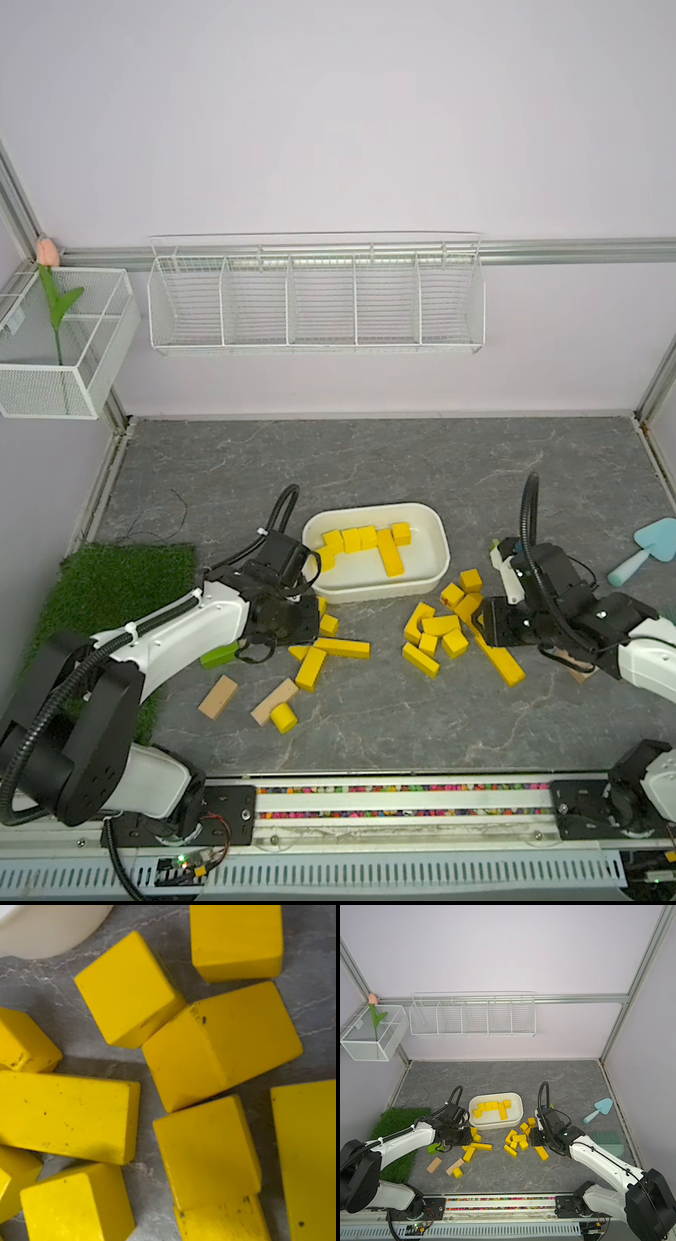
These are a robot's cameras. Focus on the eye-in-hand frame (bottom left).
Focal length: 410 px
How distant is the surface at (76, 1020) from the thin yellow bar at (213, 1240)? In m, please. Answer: Estimated: 0.100 meters.
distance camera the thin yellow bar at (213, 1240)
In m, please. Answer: I'd say 0.153 meters.
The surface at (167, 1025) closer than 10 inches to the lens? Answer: yep
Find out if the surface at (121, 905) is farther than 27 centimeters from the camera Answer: nope
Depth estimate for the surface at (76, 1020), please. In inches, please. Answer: 7.2 inches.
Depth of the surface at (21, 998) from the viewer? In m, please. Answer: 0.188 meters.
